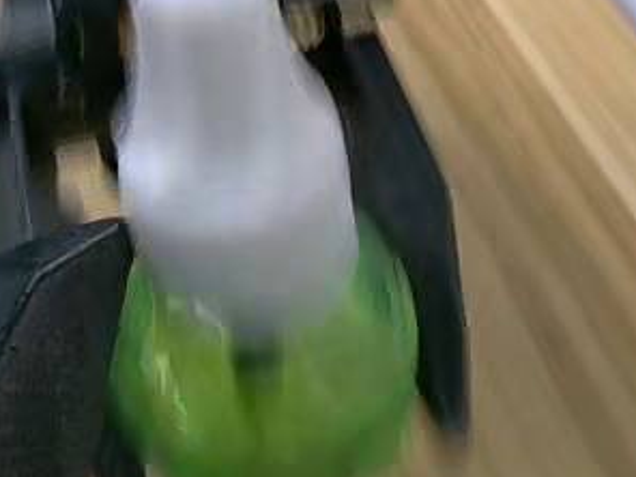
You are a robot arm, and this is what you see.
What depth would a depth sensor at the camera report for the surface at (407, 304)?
Approximately 128 mm
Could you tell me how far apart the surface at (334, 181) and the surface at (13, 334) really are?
Approximately 50 mm
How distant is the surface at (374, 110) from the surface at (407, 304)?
Approximately 40 mm
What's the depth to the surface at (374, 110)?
Approximately 151 mm
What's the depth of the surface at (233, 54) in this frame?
Approximately 98 mm
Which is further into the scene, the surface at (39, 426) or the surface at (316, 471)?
The surface at (316, 471)
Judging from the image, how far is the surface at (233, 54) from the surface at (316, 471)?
Approximately 57 mm
